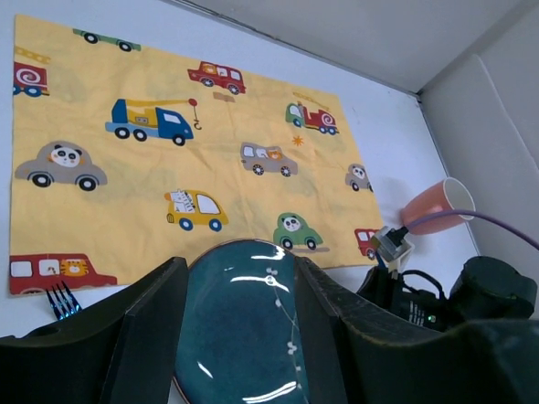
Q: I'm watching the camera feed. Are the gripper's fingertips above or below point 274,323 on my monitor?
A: Above
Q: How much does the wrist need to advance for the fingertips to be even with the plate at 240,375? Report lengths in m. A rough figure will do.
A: 0.04 m
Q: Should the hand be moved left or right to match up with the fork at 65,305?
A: Left
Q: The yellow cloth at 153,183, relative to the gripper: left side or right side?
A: Left
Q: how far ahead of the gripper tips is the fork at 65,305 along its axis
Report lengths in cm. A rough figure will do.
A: 7 cm
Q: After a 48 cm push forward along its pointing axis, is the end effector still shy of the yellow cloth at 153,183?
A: No
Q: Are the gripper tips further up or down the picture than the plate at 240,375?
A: Up
